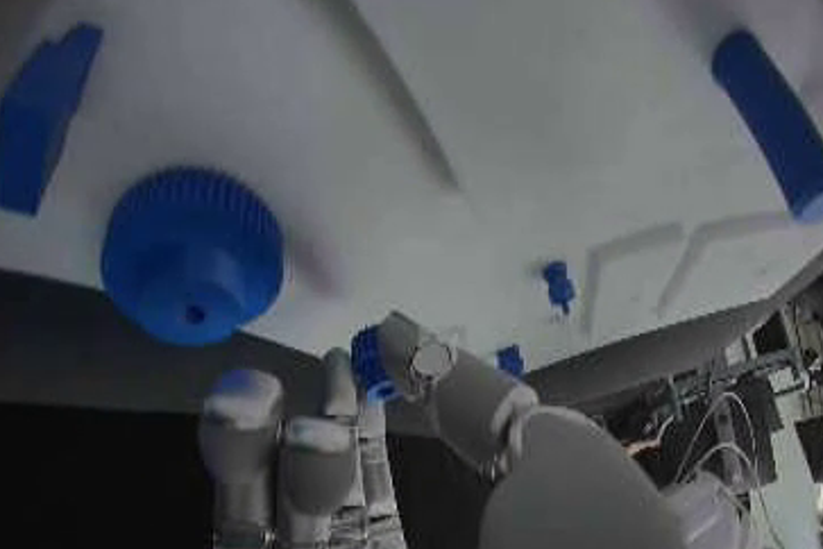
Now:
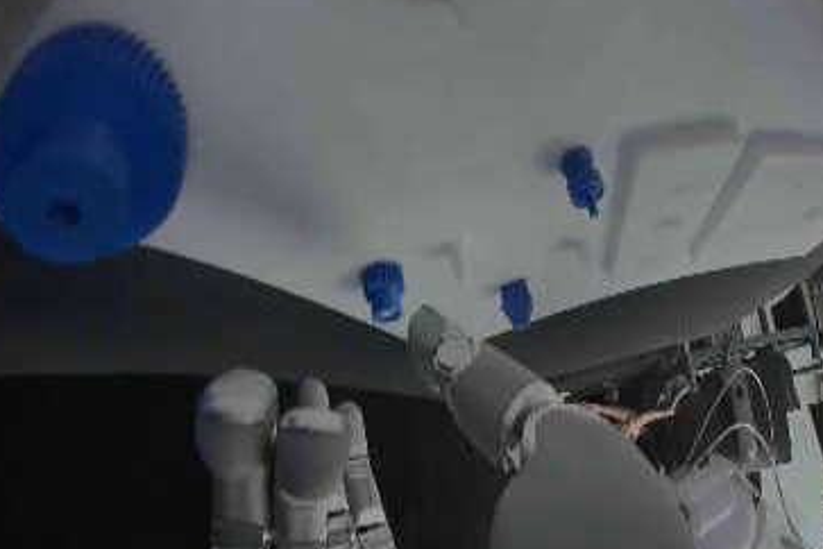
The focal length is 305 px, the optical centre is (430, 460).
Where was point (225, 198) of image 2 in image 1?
[294, 297]
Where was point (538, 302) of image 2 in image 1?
[528, 360]
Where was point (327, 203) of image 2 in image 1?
[370, 303]
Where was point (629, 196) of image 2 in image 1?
[596, 288]
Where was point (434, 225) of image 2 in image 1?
[446, 316]
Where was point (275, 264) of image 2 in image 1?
[321, 341]
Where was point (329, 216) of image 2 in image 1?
[370, 312]
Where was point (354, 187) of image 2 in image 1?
[391, 294]
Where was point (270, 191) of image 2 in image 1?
[330, 295]
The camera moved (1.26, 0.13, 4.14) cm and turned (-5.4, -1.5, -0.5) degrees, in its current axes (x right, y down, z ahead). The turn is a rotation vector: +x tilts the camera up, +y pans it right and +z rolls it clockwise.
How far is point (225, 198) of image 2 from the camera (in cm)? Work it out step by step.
Match in image 1: (294, 297)
Lens distortion: too large to triangulate
Depth by eye ~ 7.5 cm
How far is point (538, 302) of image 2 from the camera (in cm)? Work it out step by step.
Match in image 1: (528, 360)
Lens distortion: too large to triangulate
Depth by eye ~ 22.3 cm
